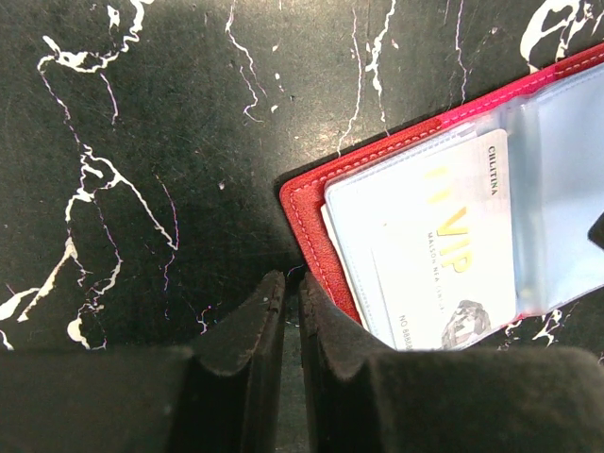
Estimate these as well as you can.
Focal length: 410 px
nearest pick (the point at (180,58), the point at (551,220)): The point at (180,58).
lens-to-point at (109,206) distance: 12.5cm.
the point at (315,349) camera depth: 8.0cm.
dist the point at (315,349) to the point at (103,310): 9.3cm.
far object the point at (357,356) vs the point at (103,310): The point at (103,310).
